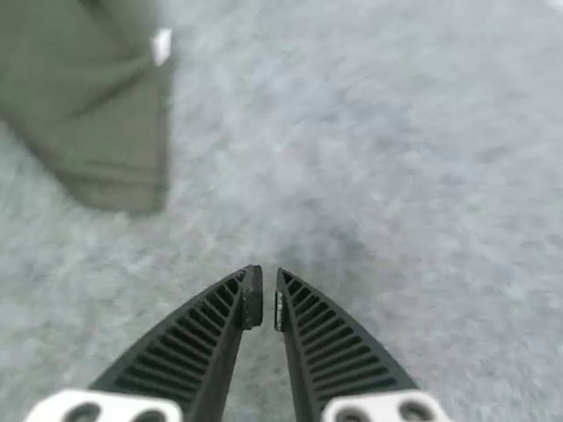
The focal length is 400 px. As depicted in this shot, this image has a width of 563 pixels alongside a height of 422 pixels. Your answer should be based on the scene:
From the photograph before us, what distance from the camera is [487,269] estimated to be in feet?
0.821

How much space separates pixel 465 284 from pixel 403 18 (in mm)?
185

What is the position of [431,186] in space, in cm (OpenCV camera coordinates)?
(8.8, -1.5, 24.8)

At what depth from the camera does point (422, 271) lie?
230 millimetres

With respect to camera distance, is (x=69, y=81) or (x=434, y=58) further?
(x=434, y=58)

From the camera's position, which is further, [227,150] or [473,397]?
[473,397]

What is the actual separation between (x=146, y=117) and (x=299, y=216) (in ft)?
0.290

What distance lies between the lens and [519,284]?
0.258 meters

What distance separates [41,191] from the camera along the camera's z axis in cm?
16.2

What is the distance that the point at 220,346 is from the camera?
0.307 feet

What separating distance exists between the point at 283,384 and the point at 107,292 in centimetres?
8.7

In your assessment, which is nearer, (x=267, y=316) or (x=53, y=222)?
(x=53, y=222)

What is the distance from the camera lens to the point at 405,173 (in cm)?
24.2

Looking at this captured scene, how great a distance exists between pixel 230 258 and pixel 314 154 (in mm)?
76

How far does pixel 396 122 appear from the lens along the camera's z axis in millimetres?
250

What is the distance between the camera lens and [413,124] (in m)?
0.255

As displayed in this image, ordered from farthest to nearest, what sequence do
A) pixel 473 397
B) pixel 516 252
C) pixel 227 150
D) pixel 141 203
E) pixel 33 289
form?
pixel 516 252 → pixel 473 397 → pixel 227 150 → pixel 141 203 → pixel 33 289

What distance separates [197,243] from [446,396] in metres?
0.157

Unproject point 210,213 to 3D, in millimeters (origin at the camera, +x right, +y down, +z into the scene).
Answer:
(-38, 1, 188)

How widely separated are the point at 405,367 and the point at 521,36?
292 mm

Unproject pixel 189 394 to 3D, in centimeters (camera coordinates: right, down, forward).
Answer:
(-2.0, 3.6, 7.9)

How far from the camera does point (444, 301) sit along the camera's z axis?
0.757ft

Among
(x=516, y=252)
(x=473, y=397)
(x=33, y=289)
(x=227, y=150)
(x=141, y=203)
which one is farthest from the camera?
(x=516, y=252)
